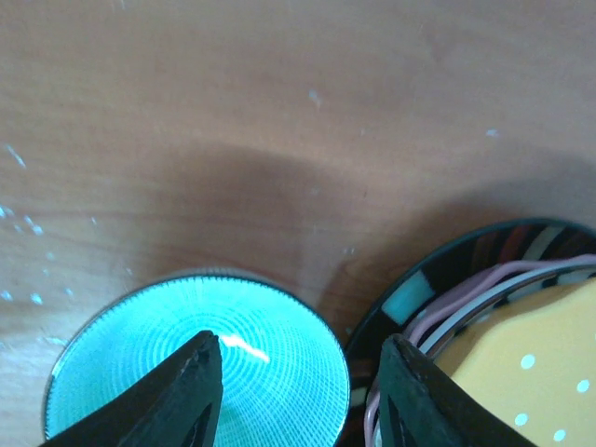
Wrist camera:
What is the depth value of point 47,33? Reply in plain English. From the viewpoint of this photo, point 47,33 is 14.9 cm away.
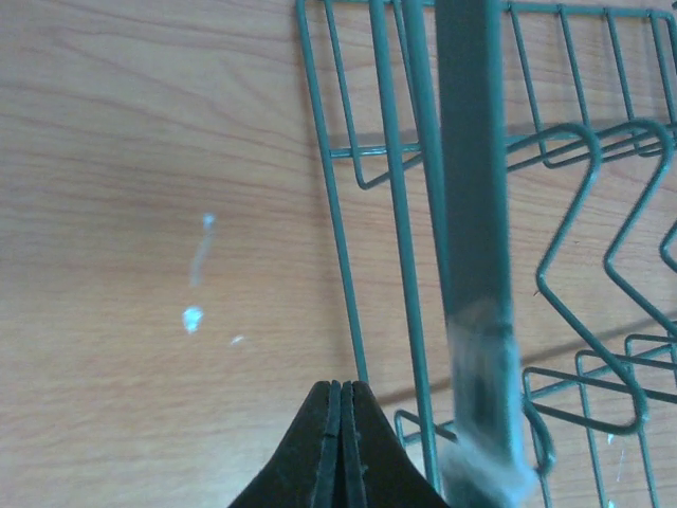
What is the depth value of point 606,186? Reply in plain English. From the viewpoint of this photo, point 606,186 is 20.7 cm away.
